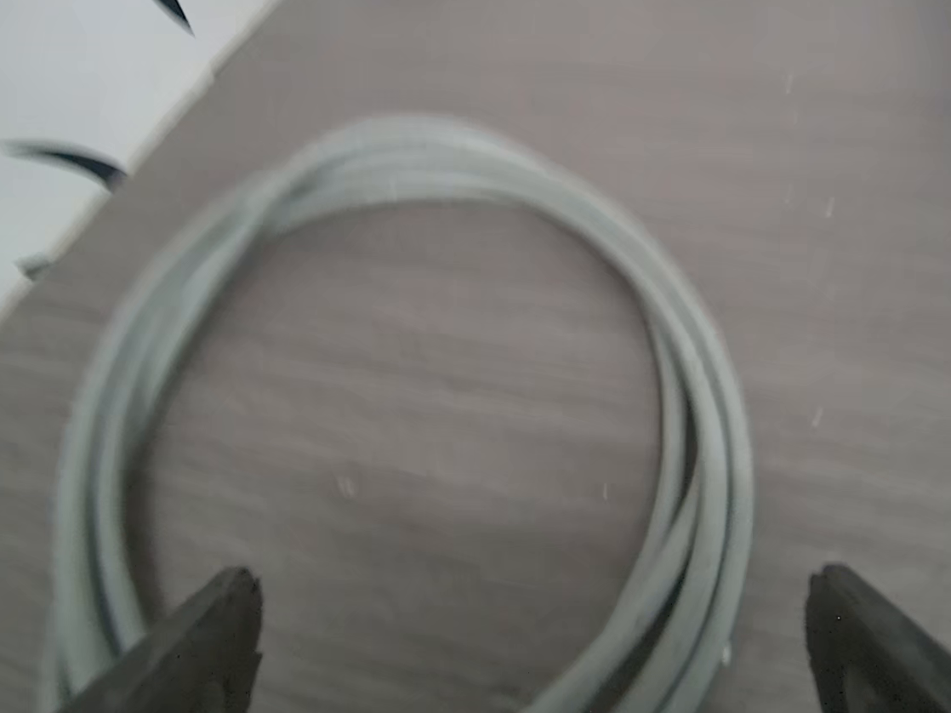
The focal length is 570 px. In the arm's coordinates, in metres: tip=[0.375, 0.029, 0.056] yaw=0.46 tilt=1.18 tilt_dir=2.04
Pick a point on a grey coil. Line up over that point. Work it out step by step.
Grey coil: pixel (398, 462)
Where the gripper would land: (529, 664)
Gap right in the picture ≈ -0.037 m
Gap up in the picture ≈ 0.047 m
Picture right, in the arm's axes = (cos(yaw), sin(yaw)) = (cos(0.46), sin(0.46)) = (0.896, 0.444)
Picture up, in the arm's axes = (-sin(yaw), cos(yaw)) = (-0.444, 0.896)
Move = gap right * picture right + gap up * picture up = -0.037 * (0.896, 0.444) + 0.047 * (-0.444, 0.896) = (-0.054, 0.026) m
Target = tip + move = (0.375, 0.029) + (-0.054, 0.026) = (0.321, 0.055) m
Length of the move = sqrt((-0.054)^2 + 0.026^2) = 0.060 m
Lined up to begin with (within 0.02 m)? 0.060 >= 0.02, so no
